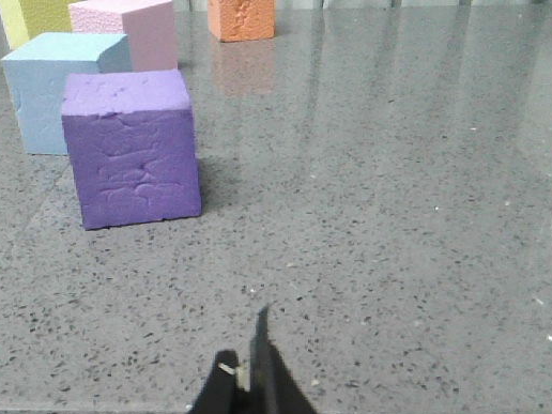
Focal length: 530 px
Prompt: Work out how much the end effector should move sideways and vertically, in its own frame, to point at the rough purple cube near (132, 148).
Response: left by 53 millimetres, up by 27 millimetres

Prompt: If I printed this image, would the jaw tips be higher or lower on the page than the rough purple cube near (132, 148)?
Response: lower

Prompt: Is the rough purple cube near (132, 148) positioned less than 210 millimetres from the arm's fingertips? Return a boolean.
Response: true

